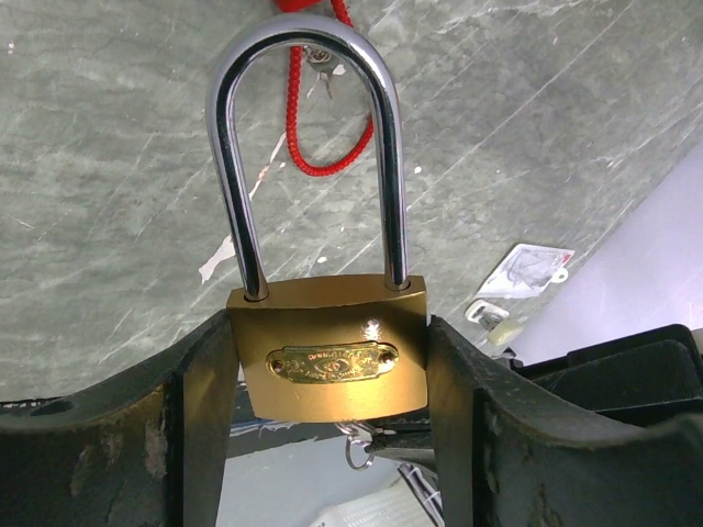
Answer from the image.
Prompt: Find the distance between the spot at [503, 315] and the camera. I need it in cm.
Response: 62.4cm, roughly.

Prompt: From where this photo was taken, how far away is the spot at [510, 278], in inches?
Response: Depth: 22.5in.

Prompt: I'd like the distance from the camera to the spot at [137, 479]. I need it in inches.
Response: Looks like 2.7in.

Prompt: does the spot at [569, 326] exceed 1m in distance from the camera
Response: No.

